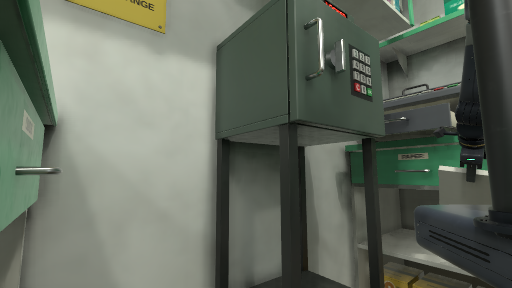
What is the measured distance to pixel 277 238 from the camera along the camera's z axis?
2.949ft

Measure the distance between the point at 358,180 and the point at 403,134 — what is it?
29.7 centimetres

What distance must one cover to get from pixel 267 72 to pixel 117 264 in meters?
0.590

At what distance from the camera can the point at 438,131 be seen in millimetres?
737

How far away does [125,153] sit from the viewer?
2.021 ft

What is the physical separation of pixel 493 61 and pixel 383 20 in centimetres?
108.0

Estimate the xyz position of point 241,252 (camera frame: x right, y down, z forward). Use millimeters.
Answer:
(-48, 359, 798)

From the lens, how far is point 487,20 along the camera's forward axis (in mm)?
294

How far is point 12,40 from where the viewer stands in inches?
7.59

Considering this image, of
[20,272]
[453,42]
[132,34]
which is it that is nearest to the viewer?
[20,272]

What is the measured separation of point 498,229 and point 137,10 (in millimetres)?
851

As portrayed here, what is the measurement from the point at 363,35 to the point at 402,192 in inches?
45.47

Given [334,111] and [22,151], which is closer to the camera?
[22,151]

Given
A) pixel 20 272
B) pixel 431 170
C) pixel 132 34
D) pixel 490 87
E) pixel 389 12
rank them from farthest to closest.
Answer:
pixel 389 12 > pixel 431 170 > pixel 132 34 > pixel 20 272 > pixel 490 87

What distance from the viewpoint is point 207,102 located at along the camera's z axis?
0.775 metres

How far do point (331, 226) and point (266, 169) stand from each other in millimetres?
465

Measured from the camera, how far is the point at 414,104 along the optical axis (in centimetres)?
107.4

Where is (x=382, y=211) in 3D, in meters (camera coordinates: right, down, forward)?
(0.710, 0.379, 1.352)

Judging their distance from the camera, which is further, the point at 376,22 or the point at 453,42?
the point at 453,42

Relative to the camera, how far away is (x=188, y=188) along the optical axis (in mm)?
709

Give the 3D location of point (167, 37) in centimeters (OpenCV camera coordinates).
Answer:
(-26.2, -31.6, 71.4)

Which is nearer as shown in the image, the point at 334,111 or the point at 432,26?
the point at 334,111

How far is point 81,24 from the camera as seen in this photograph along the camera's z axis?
0.585 meters
